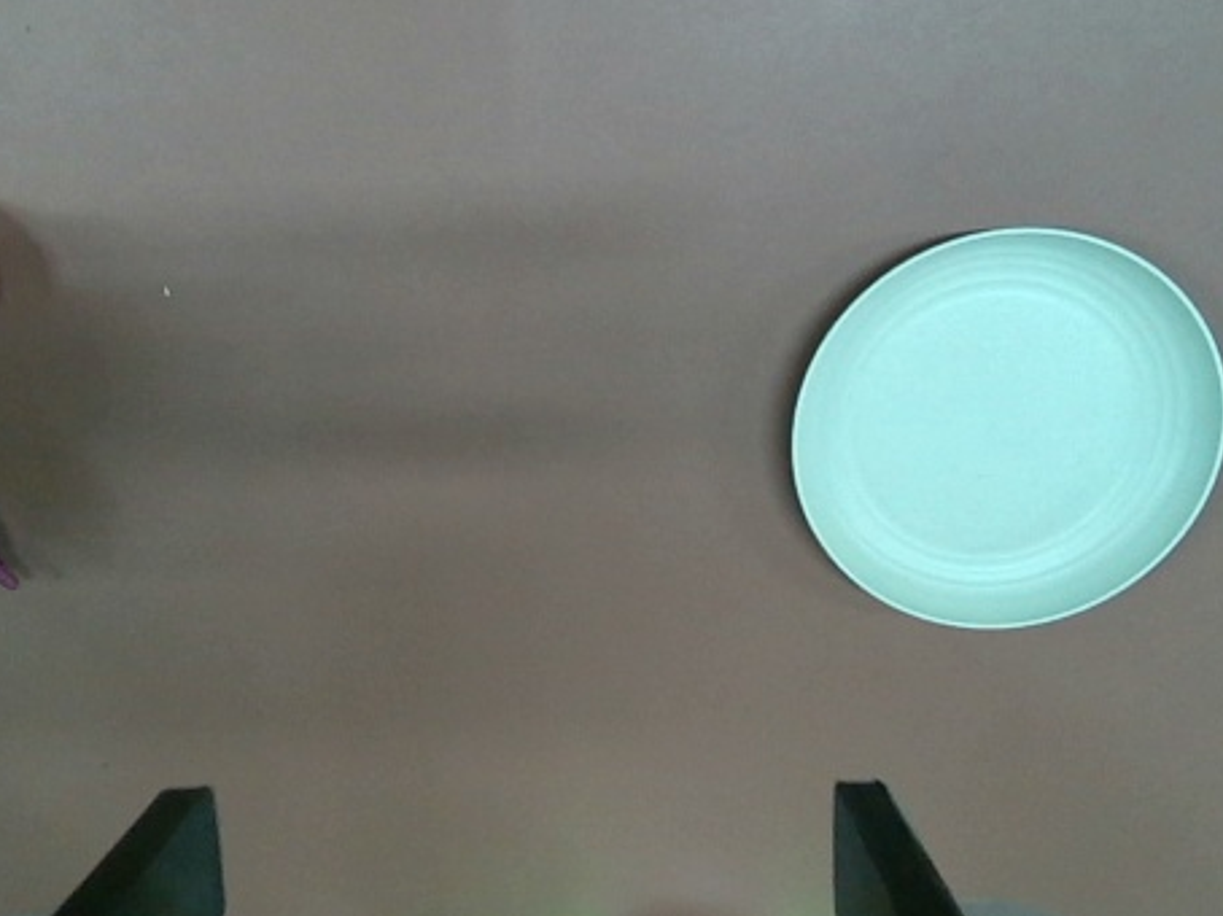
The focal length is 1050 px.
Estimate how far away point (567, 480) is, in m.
0.607
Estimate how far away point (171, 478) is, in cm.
63.1
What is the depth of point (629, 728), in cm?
65.7
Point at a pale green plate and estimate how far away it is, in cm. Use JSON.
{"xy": [1011, 418], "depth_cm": 56.5}
